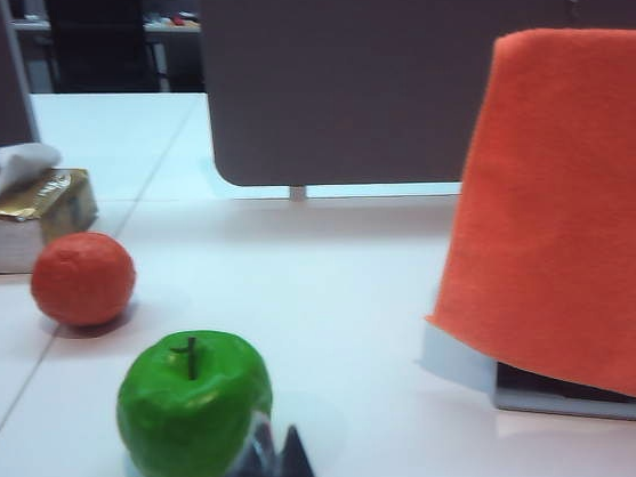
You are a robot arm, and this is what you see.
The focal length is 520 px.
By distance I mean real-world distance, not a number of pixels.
* **distance from the spot at x=526, y=308 to the spot at x=407, y=1:** 391 mm
* **the spot at x=25, y=356 vs the spot at x=574, y=129 farther:** The spot at x=25, y=356
* **the spot at x=321, y=175 depth beyond the spot at x=526, y=308:** 331 mm
